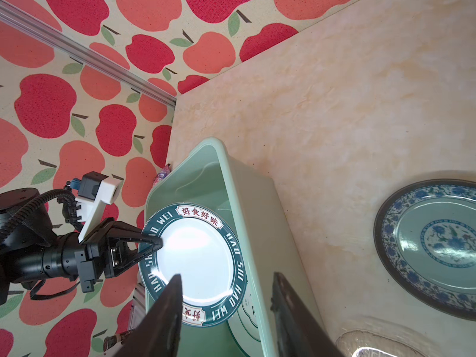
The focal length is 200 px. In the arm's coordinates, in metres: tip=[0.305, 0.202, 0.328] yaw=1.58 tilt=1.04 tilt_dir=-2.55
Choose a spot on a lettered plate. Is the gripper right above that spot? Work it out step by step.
Lettered plate: at (200, 252)
Spot straight below the gripper: (364, 261)
Error right in the picture ≈ -0.177 m
Error up in the picture ≈ 0.012 m
Picture right, in the arm's axes = (cos(yaw), sin(yaw)) = (cos(1.58), sin(1.58)) = (-0.009, 1.000)
Picture up, in the arm's axes = (-sin(yaw), cos(yaw)) = (-1.000, -0.009)
Move = error right × picture right + error up × picture up = -0.177 × (-0.009, 1.000) + 0.012 × (-1.000, -0.009) = (-0.010, -0.177) m
New position = tip + move = (0.305, 0.202) + (-0.010, -0.177) = (0.295, 0.025) m
Length of the move = √((-0.010)² + (-0.177)²) = 0.177 m
Lined up (within 0.02 m)? 0.177 ≥ 0.02, so no
